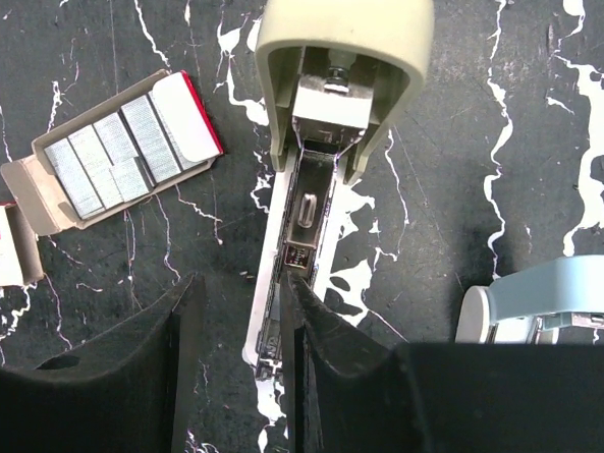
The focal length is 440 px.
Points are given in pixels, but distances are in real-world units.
spatial distance pixel (474, 287) to pixel (246, 357)	0.11 m
estimated depth of pixel (239, 284)	0.20 m
pixel (124, 272) depth (from camera)	0.20 m
pixel (155, 148)/pixel (246, 357) farther from lens	Pixel (246, 357)
depth at pixel (535, 217)	0.19 m
